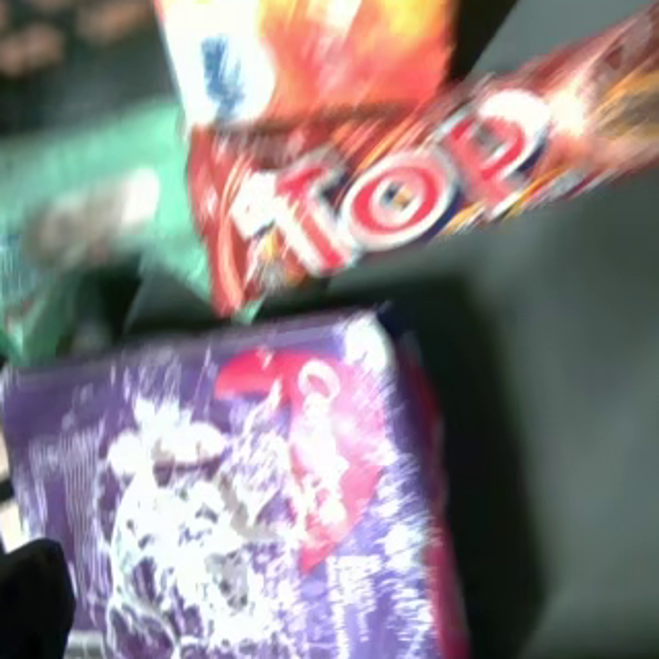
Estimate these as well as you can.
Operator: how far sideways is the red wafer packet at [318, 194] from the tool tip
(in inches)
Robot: Left by 0.7 inches.
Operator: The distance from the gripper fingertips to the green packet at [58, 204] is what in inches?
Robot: 6.2 inches.
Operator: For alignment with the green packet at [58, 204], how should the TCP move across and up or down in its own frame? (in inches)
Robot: Left by 3.8 inches and up by 0.9 inches.
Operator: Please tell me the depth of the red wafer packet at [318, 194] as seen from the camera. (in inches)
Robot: 7.1 inches.
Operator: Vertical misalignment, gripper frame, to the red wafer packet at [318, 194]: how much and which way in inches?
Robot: Up by 1.1 inches.
